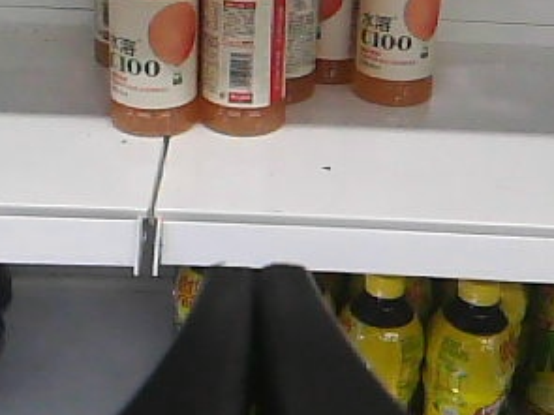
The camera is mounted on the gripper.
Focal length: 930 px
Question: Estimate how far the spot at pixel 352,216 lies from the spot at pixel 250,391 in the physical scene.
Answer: 492mm.

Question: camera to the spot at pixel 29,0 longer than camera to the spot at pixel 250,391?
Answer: Yep.

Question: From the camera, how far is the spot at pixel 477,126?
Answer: 706mm.

